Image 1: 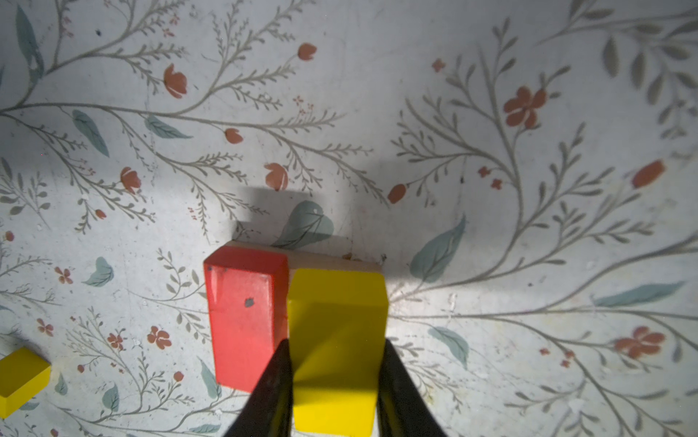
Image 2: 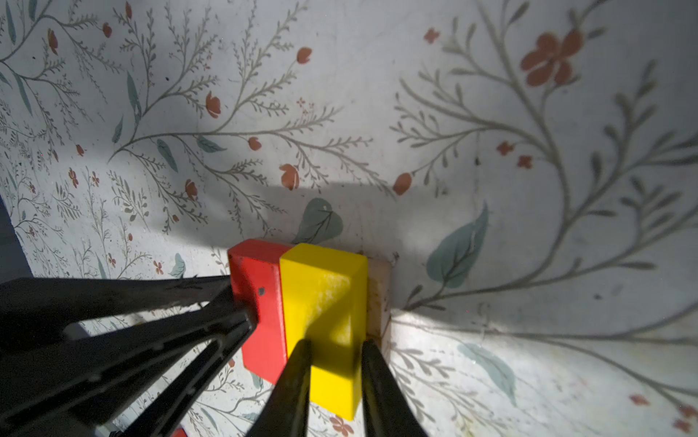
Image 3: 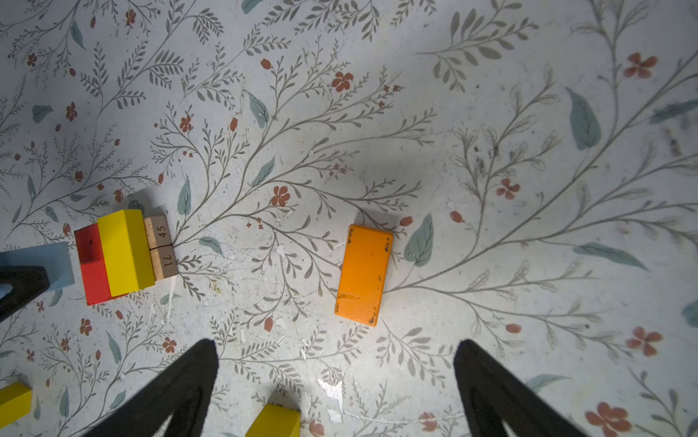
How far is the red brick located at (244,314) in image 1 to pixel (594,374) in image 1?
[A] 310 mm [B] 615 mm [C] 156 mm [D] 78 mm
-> C
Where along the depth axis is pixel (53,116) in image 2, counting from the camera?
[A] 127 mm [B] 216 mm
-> B
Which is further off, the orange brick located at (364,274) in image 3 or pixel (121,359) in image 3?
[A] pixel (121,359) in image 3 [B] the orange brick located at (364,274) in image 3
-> A
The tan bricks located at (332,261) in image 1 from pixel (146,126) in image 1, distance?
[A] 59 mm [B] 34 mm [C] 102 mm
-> C
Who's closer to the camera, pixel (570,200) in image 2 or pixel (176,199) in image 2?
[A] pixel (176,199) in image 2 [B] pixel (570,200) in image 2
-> B
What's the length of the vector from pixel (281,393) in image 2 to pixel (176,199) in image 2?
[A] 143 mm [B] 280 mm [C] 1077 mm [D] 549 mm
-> A
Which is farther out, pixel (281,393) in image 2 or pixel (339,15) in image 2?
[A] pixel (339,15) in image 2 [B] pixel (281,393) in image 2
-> A
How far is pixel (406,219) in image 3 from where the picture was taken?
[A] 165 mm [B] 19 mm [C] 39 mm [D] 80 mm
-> A
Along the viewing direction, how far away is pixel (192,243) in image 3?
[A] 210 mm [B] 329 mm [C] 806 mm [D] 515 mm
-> A
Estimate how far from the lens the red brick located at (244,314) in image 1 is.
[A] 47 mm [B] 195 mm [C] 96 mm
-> C
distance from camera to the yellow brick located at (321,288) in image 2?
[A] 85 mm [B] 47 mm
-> A
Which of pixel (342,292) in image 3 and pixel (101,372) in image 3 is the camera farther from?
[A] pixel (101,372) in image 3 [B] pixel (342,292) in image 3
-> A
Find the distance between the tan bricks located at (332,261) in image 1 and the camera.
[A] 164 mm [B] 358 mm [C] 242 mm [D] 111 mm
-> D
